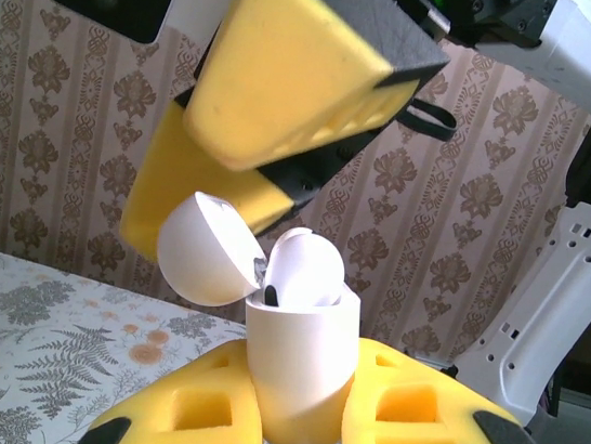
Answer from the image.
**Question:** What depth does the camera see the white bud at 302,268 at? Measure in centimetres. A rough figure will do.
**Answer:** Around 7 centimetres.

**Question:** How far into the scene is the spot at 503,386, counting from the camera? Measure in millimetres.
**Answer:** The camera is 359 millimetres from the spot at 503,386.

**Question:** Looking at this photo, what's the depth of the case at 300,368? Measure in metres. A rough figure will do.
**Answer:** Depth: 0.07 metres.

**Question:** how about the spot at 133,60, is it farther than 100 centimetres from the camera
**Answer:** no

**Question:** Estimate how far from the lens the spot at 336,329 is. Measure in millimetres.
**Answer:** Close to 70 millimetres.

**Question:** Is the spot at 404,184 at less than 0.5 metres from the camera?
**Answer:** no

